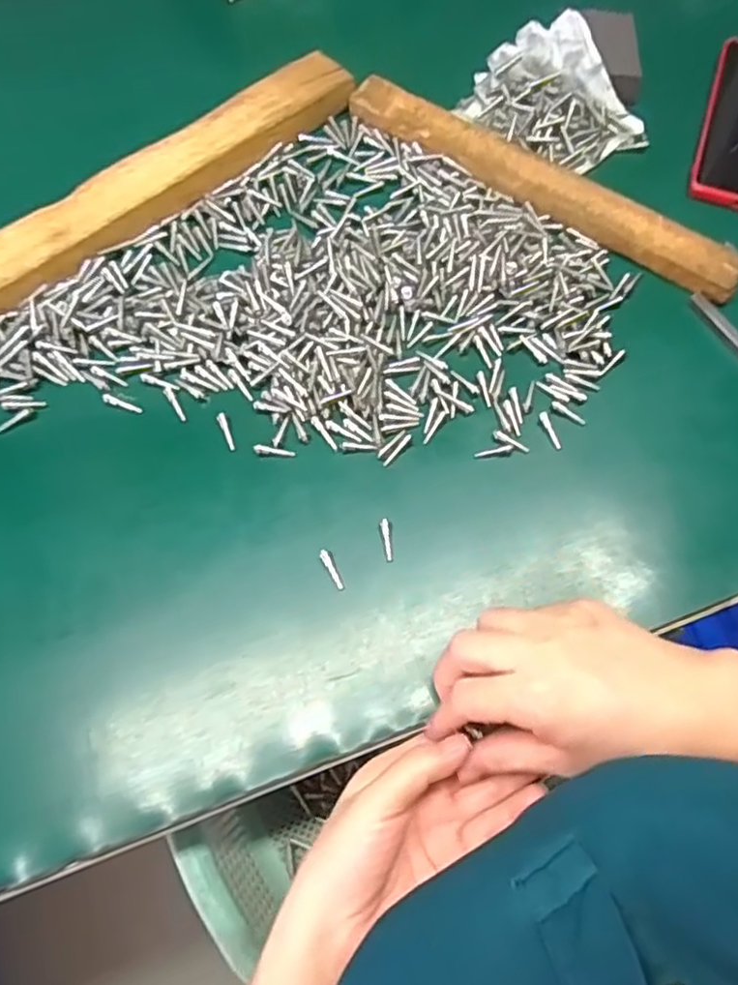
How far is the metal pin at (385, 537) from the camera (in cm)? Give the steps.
Edges: (384, 517), (387, 561)
Physical size ≈ 2.6 cm
Apparent size = √((387 - 384)² + (561 - 517)²) = 44 px
Focal length ≈ 680 px
Depth = focal length · physical size / apparent size = 680 · 2.6 / 44 = 40.2 cm
